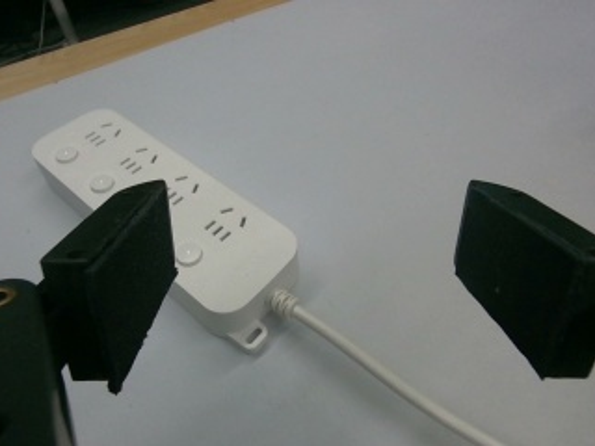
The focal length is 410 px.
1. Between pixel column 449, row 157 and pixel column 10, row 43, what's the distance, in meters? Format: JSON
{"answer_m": 2.105}
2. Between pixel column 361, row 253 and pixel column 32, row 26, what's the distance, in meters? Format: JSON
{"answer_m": 2.084}
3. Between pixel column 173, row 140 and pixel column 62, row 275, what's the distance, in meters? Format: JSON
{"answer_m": 0.279}
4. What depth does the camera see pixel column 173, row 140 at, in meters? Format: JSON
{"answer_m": 0.331}
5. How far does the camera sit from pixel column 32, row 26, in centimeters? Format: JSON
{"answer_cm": 172.6}
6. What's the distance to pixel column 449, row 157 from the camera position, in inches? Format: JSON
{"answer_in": 12.9}
